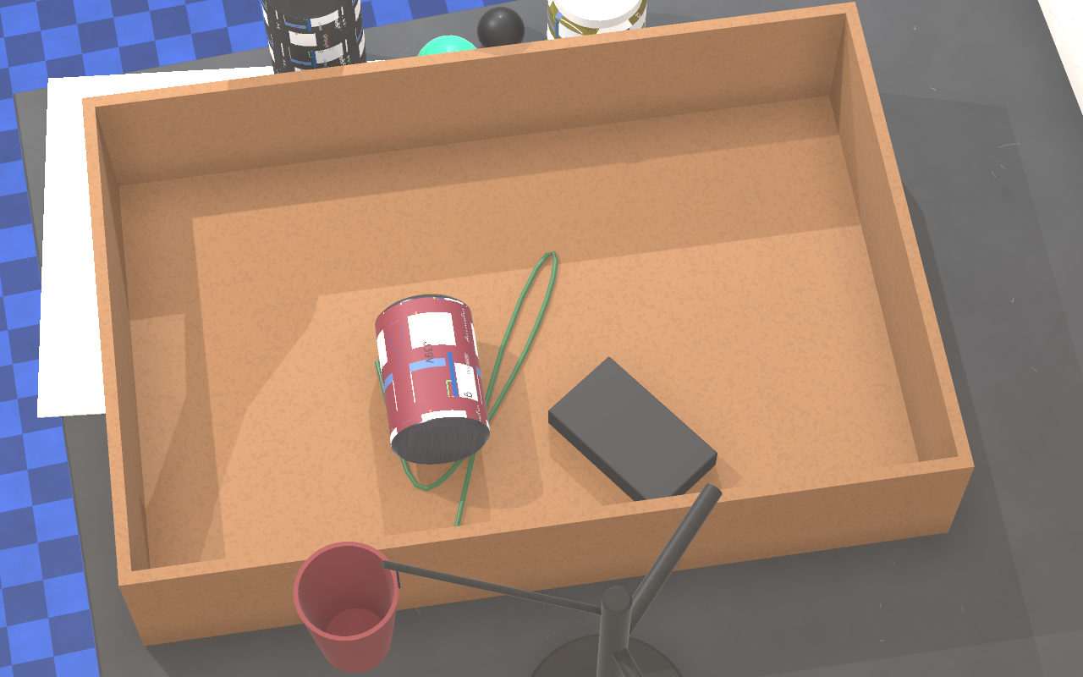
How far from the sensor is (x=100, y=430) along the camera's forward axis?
71.69 inches

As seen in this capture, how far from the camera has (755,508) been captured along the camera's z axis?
5.522 ft

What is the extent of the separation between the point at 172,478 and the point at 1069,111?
2.572ft

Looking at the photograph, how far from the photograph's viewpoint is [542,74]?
1.865 meters

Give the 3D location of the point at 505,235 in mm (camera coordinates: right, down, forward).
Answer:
(-29, -82, 1895)

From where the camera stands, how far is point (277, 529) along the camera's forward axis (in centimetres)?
177.9

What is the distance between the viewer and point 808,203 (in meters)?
1.909

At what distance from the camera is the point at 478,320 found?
6.103 feet

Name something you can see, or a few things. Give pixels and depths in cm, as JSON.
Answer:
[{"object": "can", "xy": [431, 379], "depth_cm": 175.3}, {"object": "box", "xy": [631, 435], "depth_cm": 179.0}]

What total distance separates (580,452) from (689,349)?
12.3cm

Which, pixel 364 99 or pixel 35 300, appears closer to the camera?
pixel 364 99

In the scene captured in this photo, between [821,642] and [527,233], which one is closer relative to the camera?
[821,642]

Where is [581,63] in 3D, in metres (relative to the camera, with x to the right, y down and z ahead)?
(0.031, -0.214, 1.859)

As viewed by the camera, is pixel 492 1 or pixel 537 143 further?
pixel 492 1

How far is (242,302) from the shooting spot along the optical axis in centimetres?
186.7

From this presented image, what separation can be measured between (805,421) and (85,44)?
4.862 ft

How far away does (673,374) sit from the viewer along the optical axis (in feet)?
6.034

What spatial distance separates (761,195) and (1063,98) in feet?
0.887
